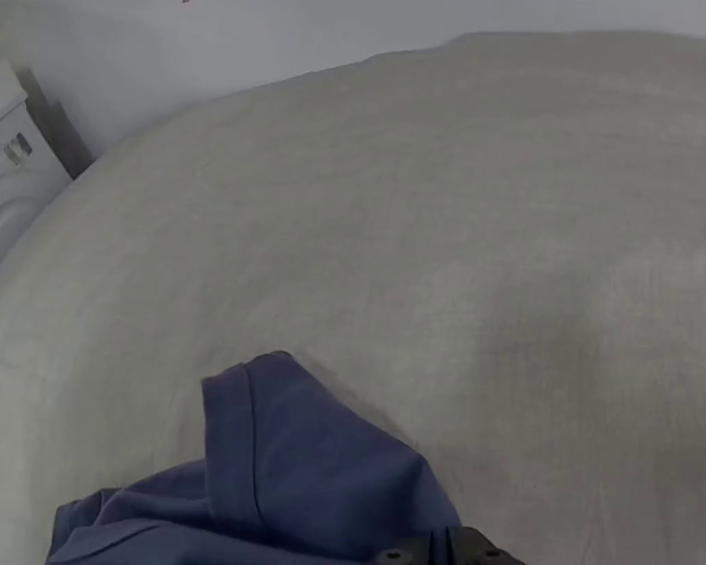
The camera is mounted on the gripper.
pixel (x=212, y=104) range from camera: 804 mm
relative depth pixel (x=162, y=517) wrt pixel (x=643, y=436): 32 mm
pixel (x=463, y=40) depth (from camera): 583 mm
